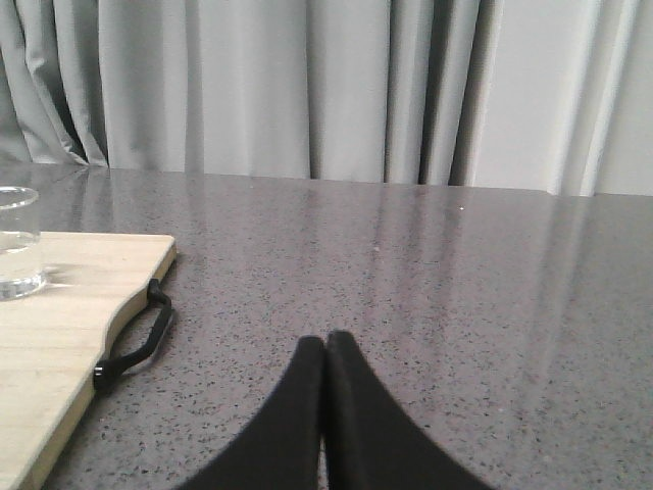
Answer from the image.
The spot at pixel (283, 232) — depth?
About 511 millimetres from the camera.
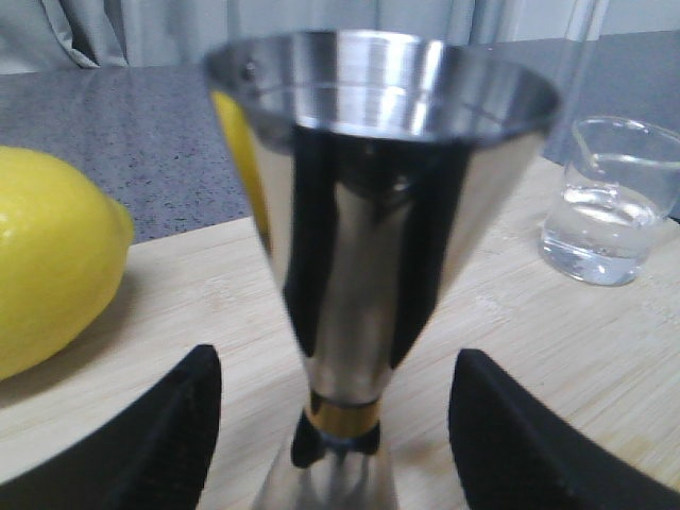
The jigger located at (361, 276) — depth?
About 66 millimetres from the camera.
